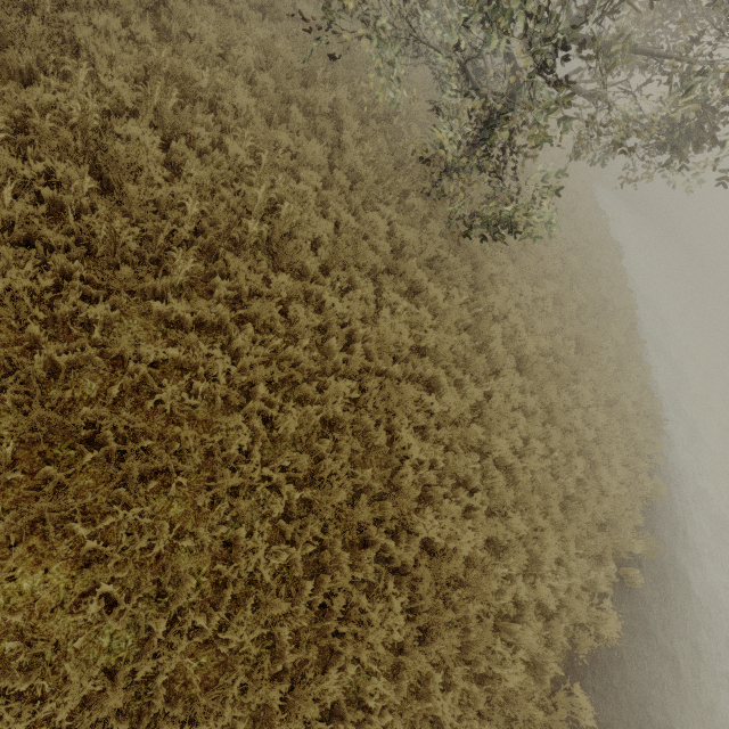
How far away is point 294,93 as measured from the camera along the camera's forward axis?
8.49 meters

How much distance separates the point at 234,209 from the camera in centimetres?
633

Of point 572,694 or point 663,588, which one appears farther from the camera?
point 663,588

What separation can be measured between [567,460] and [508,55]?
394 inches

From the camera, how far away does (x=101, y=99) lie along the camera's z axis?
18.1ft

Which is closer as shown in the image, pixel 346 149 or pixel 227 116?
pixel 227 116

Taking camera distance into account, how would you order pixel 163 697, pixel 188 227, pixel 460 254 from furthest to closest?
pixel 460 254, pixel 188 227, pixel 163 697

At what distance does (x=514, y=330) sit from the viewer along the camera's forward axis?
34.7ft

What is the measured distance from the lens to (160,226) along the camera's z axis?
515 cm

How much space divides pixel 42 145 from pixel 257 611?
6.22m

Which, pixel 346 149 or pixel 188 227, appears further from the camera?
pixel 346 149

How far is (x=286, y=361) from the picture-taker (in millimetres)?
5406

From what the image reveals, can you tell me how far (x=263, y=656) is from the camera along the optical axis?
3.97 m

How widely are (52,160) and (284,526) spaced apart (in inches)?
208

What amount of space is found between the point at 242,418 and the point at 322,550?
2.11 meters

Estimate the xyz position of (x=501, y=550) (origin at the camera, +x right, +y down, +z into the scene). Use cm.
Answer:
(262, 355, 695)

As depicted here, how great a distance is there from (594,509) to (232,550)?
8174 mm

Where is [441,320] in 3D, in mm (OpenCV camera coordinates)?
(1707, -974, 8094)

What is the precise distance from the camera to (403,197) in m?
9.88

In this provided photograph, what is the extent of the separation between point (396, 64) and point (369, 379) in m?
6.43

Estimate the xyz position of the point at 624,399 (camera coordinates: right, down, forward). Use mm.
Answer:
(8926, 1191, 12500)

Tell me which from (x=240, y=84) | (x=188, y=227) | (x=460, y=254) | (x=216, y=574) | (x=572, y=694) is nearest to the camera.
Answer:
(x=216, y=574)
